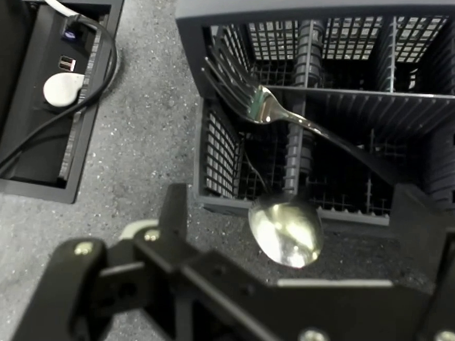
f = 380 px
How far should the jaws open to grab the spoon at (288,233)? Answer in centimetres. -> 3.8 centimetres or so.
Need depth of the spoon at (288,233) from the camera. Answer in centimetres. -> Somewhere near 19.5 centimetres.
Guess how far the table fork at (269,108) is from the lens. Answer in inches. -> It's about 8.8 inches away.
